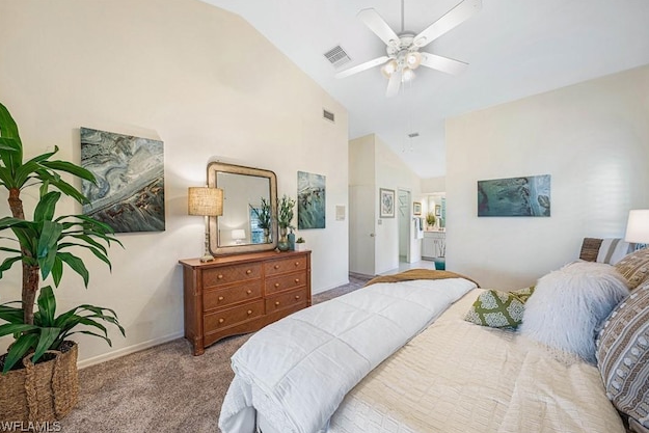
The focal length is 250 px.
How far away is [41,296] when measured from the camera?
1504 mm

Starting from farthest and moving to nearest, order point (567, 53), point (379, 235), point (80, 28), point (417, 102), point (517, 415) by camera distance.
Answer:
point (379, 235)
point (417, 102)
point (567, 53)
point (80, 28)
point (517, 415)

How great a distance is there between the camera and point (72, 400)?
1537 mm

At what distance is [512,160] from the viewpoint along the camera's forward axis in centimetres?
362

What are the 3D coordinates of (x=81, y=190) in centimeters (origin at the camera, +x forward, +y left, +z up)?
(200, 199, 21)

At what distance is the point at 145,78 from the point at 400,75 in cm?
245

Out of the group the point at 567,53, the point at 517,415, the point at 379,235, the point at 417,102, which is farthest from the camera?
the point at 379,235

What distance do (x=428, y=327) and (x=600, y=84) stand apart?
386cm

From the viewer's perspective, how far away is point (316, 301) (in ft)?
11.6

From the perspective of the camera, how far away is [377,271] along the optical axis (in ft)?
17.3

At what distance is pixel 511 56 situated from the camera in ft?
9.44

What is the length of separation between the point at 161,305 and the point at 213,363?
0.83 metres

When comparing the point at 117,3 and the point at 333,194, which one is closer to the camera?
the point at 117,3

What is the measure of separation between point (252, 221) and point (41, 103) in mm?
1973

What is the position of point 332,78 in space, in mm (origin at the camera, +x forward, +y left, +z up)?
(3673, -118, 2043)

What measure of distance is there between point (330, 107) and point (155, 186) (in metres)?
2.90

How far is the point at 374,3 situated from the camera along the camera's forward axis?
2447mm

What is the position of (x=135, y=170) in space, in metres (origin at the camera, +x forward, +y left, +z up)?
(2.24, 1.73, 0.42)

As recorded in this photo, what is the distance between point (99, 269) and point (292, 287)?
71.4 inches

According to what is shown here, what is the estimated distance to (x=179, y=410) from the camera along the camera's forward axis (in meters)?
1.56

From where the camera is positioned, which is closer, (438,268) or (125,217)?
(125,217)

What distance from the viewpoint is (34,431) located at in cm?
137

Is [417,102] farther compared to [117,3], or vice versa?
[417,102]
